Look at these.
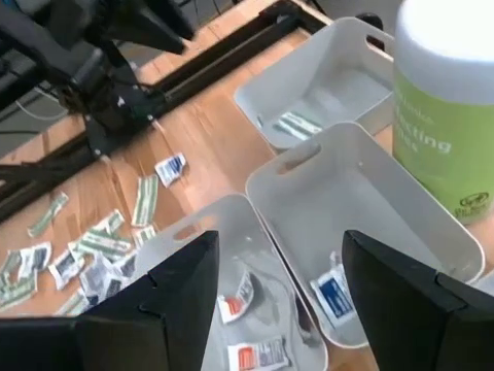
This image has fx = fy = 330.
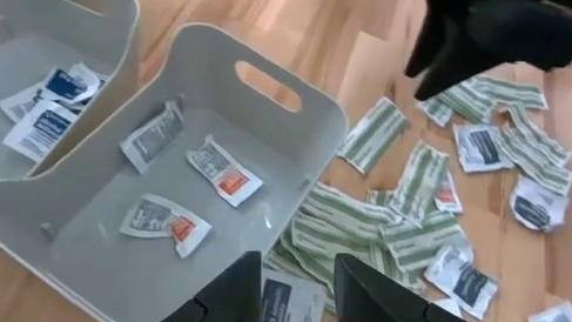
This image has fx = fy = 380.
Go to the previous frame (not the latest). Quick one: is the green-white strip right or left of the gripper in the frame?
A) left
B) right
A
